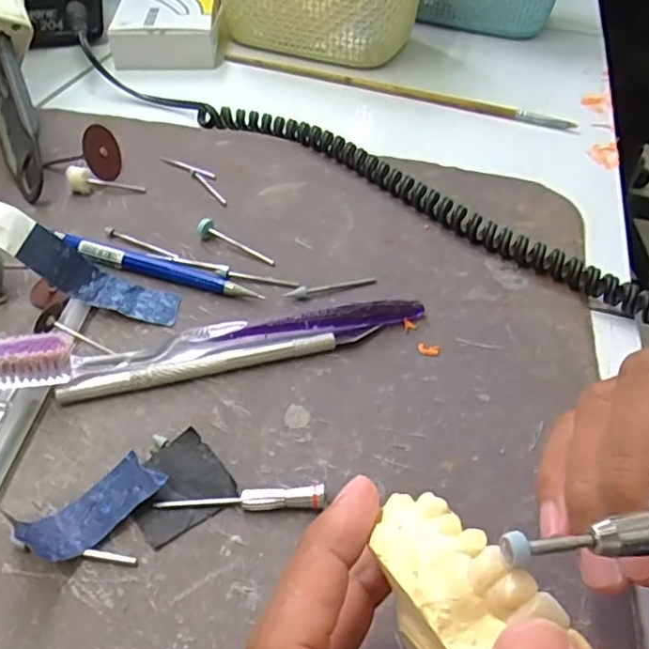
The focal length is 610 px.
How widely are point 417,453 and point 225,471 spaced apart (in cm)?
7.3

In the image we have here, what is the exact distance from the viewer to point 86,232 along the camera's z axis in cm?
32.7

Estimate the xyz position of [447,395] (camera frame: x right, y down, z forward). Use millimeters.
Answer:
(52, 30, 257)

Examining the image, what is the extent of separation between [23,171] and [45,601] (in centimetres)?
24.5

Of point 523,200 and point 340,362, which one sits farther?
point 523,200

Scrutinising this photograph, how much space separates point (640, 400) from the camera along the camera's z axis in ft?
0.487

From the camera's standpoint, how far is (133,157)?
14.97 inches

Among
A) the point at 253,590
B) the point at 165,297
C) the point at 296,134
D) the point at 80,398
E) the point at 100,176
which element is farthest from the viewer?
the point at 296,134

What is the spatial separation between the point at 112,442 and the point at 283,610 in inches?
5.18

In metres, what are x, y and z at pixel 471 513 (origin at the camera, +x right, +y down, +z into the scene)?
(0.053, 0.068, 0.223)

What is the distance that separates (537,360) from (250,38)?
37.9 centimetres

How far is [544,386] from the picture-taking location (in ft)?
0.867

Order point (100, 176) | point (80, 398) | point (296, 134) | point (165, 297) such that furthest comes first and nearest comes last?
point (296, 134), point (100, 176), point (165, 297), point (80, 398)

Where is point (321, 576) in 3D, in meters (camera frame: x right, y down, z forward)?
(-0.001, 0.054, 0.132)

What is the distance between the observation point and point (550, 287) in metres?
0.311

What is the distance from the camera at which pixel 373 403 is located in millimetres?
254

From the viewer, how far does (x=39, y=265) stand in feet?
0.876

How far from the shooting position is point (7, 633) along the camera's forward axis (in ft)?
0.618

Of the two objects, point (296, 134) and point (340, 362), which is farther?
point (296, 134)

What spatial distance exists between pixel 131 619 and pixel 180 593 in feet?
0.053

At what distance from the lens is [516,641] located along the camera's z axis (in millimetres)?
112

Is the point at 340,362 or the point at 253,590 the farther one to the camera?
the point at 340,362

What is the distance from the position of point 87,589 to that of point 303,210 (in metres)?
0.221
